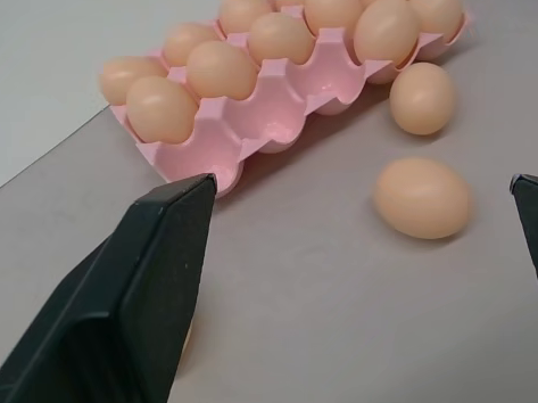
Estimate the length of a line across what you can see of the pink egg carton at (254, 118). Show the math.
Real size: about 20.4 cm
Opposite edges: (146, 158), (447, 48)
Size in pixels = sqrt((447 - 146)^2 + (158 - 48)^2) = 320 px
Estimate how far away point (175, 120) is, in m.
0.255
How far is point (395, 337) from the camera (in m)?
0.188
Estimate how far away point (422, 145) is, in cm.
25.8
